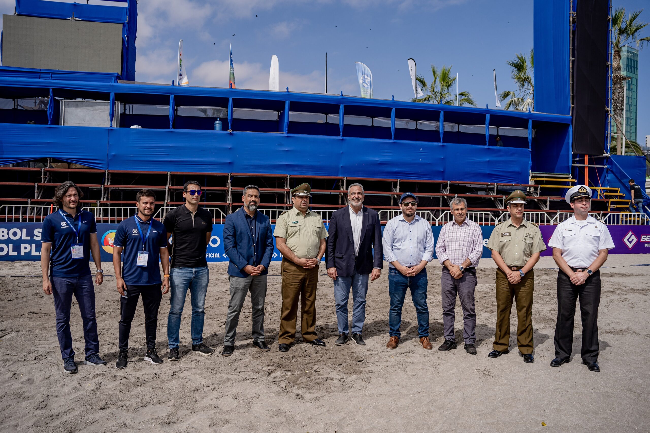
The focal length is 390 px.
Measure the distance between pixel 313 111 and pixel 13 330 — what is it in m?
15.5

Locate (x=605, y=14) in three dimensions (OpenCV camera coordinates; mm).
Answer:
(14087, -10178, 19719)

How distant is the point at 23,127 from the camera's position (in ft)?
50.2

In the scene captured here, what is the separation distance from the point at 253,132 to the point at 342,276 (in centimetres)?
1305

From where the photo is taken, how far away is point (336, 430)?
120 inches

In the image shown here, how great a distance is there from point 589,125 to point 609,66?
3207 millimetres

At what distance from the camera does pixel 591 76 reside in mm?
19594

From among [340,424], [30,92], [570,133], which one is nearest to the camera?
[340,424]

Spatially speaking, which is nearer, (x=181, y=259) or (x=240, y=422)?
(x=240, y=422)

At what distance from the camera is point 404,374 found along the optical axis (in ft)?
13.6

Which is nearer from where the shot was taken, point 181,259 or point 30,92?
point 181,259

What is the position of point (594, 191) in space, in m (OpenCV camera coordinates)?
(13.82, -1.30, 20.17)

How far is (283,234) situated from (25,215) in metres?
13.5

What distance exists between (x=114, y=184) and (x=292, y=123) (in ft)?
27.4

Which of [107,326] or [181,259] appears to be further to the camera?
[107,326]

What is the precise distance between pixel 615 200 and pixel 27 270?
77.5 feet

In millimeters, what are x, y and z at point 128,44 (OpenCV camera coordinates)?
(-9459, -8291, 18906)

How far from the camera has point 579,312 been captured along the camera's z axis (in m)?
6.73

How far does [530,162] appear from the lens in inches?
754

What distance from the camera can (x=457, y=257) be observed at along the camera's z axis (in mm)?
4801

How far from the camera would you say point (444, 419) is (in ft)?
10.5

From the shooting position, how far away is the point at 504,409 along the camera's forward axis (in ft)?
11.0

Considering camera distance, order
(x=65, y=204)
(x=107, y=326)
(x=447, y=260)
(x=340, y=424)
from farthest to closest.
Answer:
(x=107, y=326) > (x=447, y=260) > (x=65, y=204) > (x=340, y=424)
